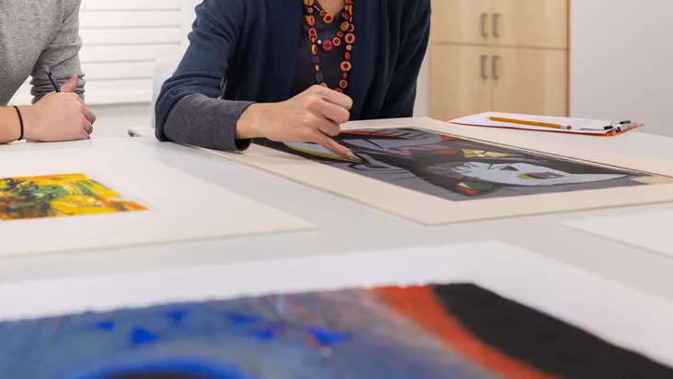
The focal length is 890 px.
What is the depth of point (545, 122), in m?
1.53
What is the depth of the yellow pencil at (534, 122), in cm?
151.8
